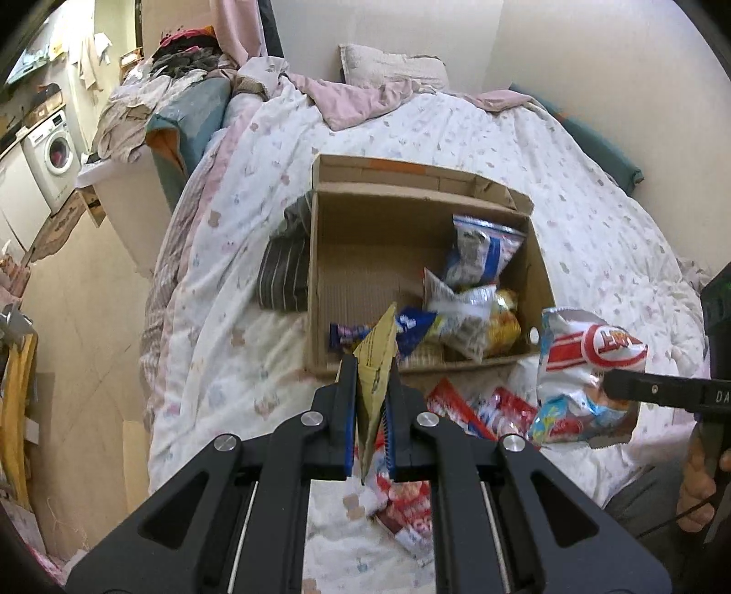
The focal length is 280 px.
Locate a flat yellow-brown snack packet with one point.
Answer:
(377,366)

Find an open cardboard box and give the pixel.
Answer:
[320,293]

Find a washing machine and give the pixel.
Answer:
(50,151)

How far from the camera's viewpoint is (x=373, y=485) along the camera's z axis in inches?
9.05

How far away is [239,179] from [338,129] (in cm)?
40.6

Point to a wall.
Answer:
(617, 92)

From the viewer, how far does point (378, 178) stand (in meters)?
0.44

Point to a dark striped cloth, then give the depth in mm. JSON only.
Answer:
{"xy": [283, 270], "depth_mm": 337}

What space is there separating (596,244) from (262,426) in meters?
0.76

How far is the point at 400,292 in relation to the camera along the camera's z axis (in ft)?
1.18

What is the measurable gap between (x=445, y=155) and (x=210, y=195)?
54.5 cm

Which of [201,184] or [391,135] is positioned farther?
[391,135]

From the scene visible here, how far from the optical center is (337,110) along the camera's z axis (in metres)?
0.69

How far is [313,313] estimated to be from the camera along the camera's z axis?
246mm

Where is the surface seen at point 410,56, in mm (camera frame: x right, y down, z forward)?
(246, -1345, 1165)

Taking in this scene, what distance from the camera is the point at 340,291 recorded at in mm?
348

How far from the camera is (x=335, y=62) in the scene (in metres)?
1.12

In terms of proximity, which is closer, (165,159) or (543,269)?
(543,269)

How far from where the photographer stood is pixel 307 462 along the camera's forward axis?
0.06 meters

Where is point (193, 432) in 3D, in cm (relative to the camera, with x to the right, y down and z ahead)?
(-19.5, 15.7, 24.3)

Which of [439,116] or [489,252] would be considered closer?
[489,252]

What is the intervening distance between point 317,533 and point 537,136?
1.24 metres
